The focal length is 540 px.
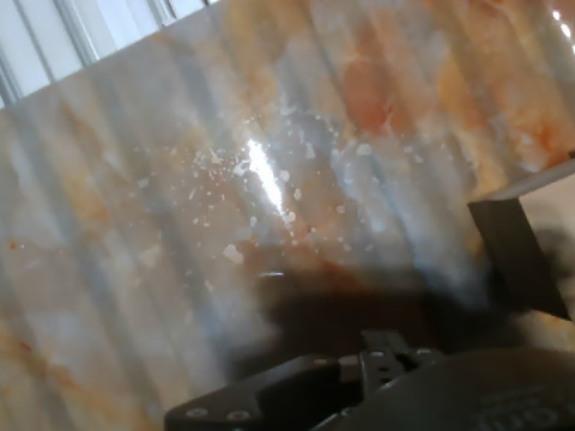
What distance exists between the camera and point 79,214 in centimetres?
28.4

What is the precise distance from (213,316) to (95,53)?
5.98 inches

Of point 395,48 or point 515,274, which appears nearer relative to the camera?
point 515,274

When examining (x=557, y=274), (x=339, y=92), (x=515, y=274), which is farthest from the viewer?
(x=339, y=92)

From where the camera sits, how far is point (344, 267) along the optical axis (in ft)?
0.946

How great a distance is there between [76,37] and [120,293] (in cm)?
13.6

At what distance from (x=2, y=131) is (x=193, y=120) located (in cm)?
9.8

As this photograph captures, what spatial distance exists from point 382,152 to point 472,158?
0.049 m

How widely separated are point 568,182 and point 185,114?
0.187 metres

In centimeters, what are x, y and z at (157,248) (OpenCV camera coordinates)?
(-6.8, 1.7, 28.5)

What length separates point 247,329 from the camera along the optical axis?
0.937 feet

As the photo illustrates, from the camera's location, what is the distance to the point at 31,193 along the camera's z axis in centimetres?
28.3

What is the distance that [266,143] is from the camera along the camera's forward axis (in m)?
0.288

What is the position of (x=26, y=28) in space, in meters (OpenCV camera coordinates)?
(-0.136, -0.098, 0.286)

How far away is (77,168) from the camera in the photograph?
0.284m

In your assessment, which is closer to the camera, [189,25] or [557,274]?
[557,274]

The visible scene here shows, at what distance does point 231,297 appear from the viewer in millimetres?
286

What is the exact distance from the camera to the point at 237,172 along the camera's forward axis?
0.287 metres

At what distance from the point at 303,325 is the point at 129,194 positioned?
11.4cm

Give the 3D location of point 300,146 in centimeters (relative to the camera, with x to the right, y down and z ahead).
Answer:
(0.7, -3.7, 28.8)

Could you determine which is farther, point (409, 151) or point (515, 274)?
point (409, 151)

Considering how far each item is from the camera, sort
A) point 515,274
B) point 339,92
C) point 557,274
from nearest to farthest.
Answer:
point 557,274 < point 515,274 < point 339,92

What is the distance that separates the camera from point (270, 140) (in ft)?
0.944
